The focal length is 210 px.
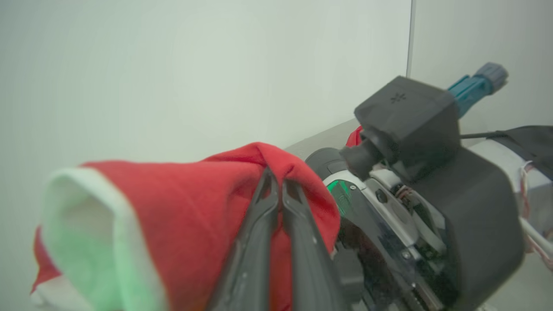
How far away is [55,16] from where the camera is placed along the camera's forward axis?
369 mm

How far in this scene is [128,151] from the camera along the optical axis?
517mm

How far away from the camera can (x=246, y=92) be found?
70.8cm

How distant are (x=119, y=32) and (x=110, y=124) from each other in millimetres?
209

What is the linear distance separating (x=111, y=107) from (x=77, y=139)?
3.95 inches

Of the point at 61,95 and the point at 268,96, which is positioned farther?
the point at 268,96

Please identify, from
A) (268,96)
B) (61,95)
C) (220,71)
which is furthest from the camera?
(268,96)

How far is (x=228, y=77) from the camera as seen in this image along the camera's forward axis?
653mm

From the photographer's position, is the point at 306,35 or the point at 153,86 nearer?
the point at 153,86

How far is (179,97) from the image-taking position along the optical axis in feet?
1.872

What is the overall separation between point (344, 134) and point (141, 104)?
806mm

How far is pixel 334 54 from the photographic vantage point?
96.2cm

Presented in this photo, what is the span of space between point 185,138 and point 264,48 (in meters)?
0.406

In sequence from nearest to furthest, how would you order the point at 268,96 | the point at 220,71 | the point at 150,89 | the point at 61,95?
the point at 61,95
the point at 150,89
the point at 220,71
the point at 268,96

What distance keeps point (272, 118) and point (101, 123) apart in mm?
527

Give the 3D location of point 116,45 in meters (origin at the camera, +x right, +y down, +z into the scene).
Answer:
(-0.364, -0.271, 0.449)

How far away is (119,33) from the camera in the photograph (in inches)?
17.58

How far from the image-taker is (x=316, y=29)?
84.3 centimetres

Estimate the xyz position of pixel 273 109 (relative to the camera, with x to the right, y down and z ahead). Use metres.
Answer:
(-0.017, -0.215, 0.806)

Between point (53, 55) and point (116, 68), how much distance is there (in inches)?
4.37

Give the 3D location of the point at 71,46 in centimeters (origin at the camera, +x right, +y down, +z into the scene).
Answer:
(-42.3, -24.5, 40.0)

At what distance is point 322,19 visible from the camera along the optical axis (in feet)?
2.803

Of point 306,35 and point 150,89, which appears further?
point 306,35
